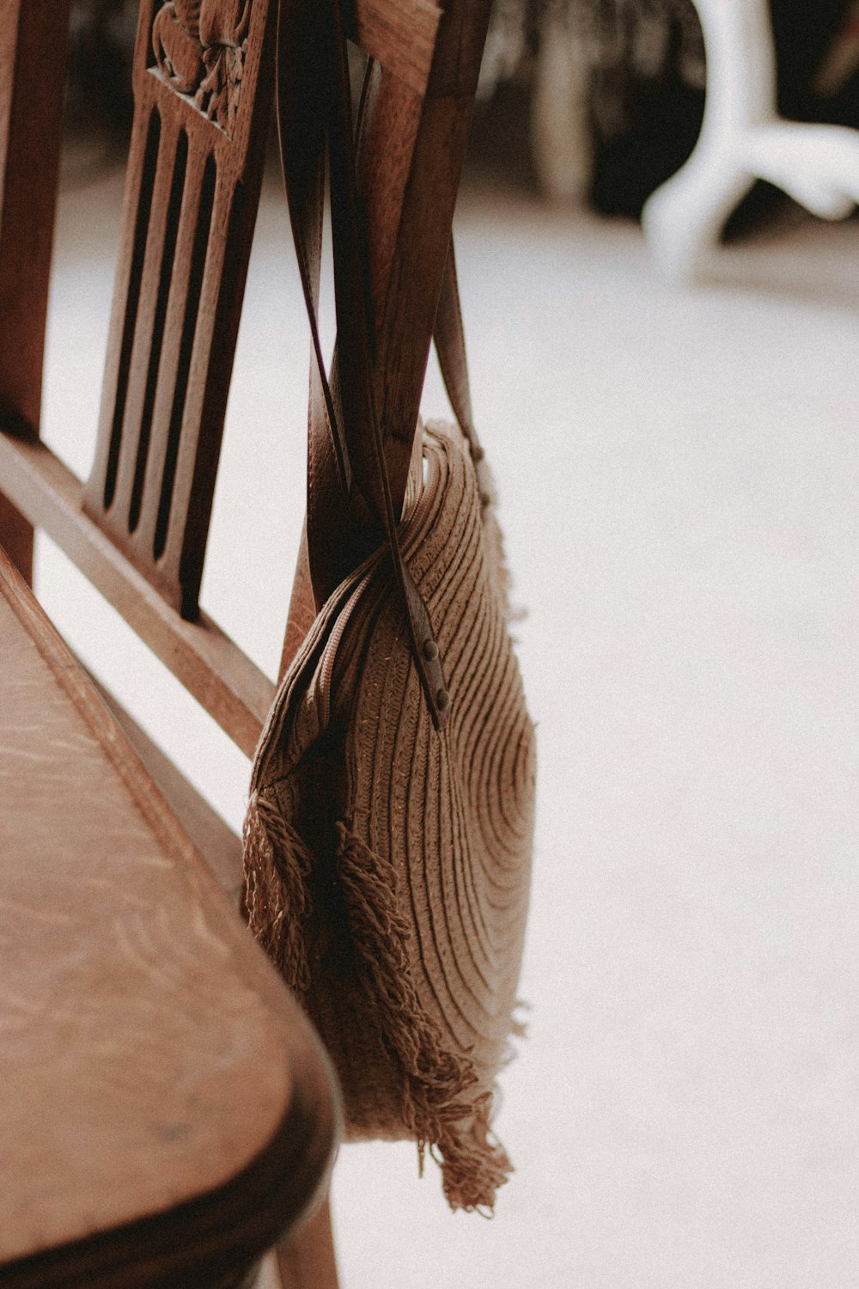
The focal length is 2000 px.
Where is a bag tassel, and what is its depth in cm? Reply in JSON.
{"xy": [417, 1035], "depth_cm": 66.3}
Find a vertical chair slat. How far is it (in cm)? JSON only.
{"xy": [175, 345], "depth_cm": 71.1}
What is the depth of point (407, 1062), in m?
0.664
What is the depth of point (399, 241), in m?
0.583
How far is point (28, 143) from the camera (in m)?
0.777
